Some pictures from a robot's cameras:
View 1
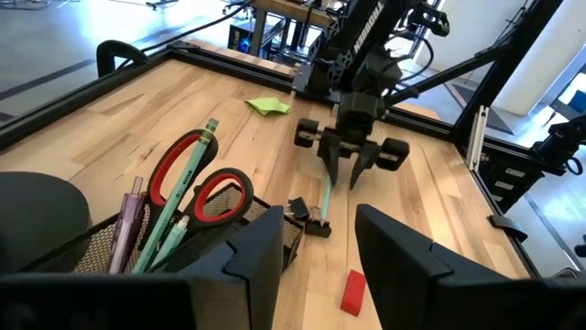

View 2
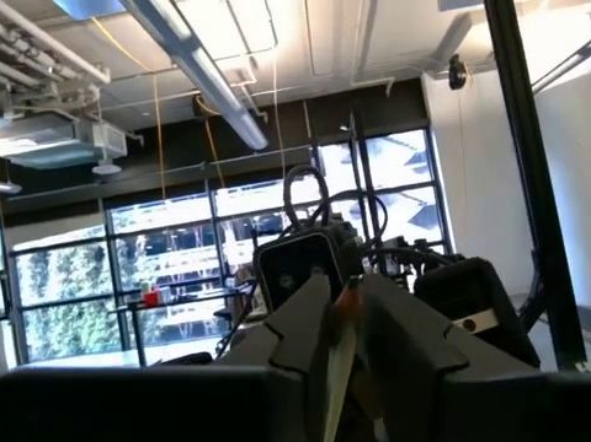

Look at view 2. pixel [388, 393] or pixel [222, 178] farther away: Pixel [222, 178]
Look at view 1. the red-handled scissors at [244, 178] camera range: 0.21 meters
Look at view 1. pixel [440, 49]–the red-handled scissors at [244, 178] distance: 4.96 meters
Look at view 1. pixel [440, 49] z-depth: 4.32 meters
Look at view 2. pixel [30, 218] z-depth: 4.92 meters
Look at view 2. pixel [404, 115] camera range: 4.70 meters
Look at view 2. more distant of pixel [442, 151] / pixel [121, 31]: Pixel [442, 151]
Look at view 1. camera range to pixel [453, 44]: 4.24 meters
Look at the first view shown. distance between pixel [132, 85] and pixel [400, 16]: 0.49 meters
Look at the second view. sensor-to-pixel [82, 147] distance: 4.28 meters
